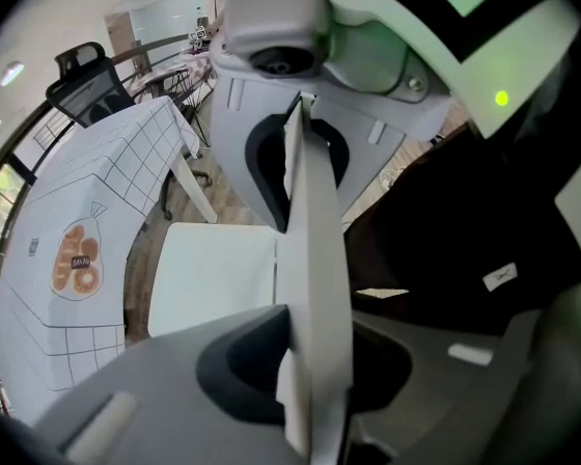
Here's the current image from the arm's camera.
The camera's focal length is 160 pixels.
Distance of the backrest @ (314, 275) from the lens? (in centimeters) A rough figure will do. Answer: 7 cm
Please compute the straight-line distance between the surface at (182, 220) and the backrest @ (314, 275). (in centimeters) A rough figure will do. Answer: 117 cm
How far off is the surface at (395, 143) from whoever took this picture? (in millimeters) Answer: 60 mm
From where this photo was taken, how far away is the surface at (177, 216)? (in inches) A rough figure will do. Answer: 38 in
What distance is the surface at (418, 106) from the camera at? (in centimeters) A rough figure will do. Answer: 4 cm
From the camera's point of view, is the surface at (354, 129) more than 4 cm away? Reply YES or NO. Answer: YES
